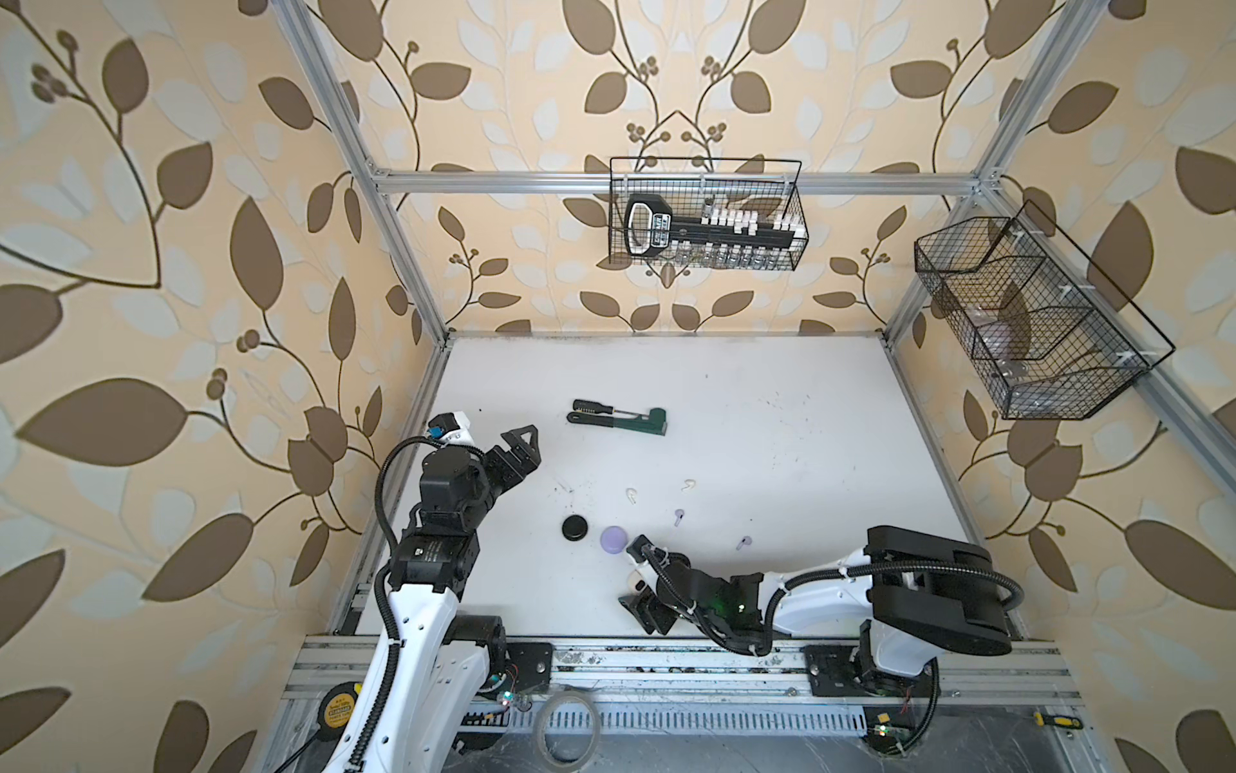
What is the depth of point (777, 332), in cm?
124.4
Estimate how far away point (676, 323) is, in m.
1.245
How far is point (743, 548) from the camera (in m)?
0.878
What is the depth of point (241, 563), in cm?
65.9
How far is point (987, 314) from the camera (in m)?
0.842
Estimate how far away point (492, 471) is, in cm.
66.9
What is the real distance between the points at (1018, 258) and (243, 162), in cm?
121.5
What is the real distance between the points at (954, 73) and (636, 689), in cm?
113.6
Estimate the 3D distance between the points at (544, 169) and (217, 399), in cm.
65.1
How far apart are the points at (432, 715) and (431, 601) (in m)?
0.150
